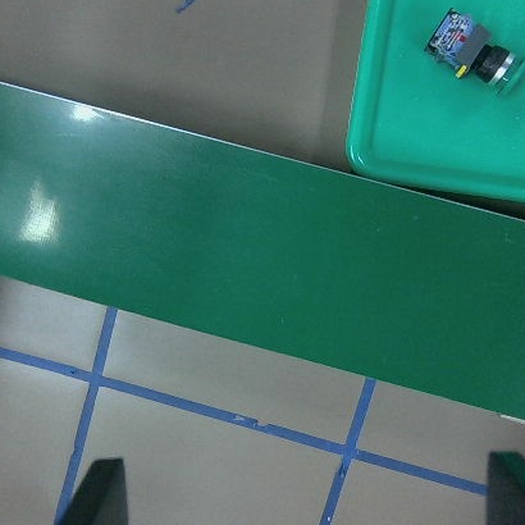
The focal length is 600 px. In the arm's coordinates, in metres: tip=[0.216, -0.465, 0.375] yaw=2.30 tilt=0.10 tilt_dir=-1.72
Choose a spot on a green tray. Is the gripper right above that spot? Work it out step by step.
Green tray: pixel (433, 131)
Where the gripper would land: (300, 312)
Offset right in the picture ~ 0.116 m
Offset up in the picture ~ 0.147 m
Picture right, in the arm's axes = (cos(yaw), sin(yaw)) = (cos(2.30), sin(2.30)) = (-0.666, 0.746)
Picture up, in the arm's axes = (-sin(yaw), cos(yaw)) = (-0.746, -0.666)
Move = offset right * picture right + offset up * picture up = 0.116 * (-0.666, 0.746) + 0.147 * (-0.746, -0.666) = (-0.187, -0.011) m
Goal = tip + move = (0.216, -0.465) + (-0.187, -0.011) = (0.029, -0.476) m
Length of the move = sqrt((-0.187)**2 + (-0.011)**2) = 0.187 m
Lined up (within 0.02 m)? 0.187 >= 0.02, so no
